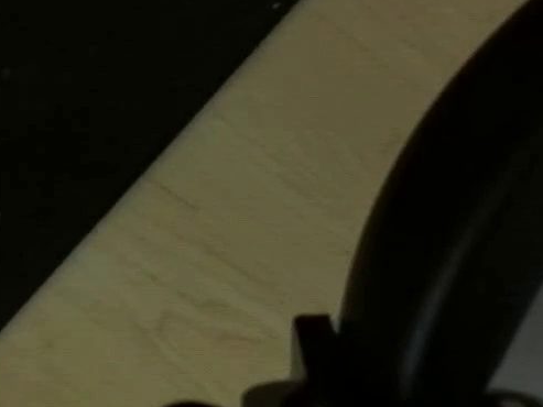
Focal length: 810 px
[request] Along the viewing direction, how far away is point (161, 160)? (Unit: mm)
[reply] Its depth is about 366 mm.
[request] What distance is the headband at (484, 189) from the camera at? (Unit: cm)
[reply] I'd say 12.1 cm.
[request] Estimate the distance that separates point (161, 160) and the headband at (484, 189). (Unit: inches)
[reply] Around 10.2 in.
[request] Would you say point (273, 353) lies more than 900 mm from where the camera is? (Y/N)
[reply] N
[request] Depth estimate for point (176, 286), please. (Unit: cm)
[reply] The camera is 38.0 cm from point (176, 286).
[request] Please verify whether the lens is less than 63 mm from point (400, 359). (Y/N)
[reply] N
